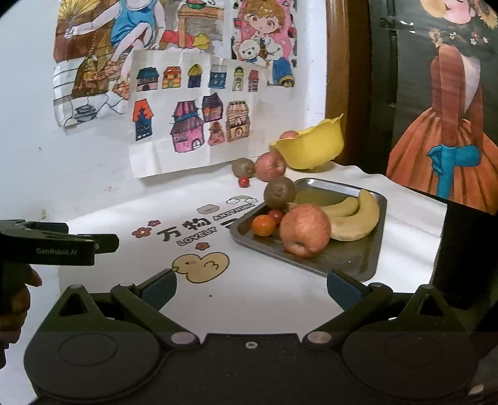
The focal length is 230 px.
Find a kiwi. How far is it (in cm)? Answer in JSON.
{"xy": [243, 167], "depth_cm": 54.1}
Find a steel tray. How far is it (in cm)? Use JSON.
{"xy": [352, 259], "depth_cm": 28.5}
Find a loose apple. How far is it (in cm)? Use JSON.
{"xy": [270, 166], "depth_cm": 50.9}
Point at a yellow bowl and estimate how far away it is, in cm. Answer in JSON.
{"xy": [311, 150], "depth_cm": 54.1}
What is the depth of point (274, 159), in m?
0.513
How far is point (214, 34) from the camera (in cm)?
40.9
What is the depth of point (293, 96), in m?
0.666
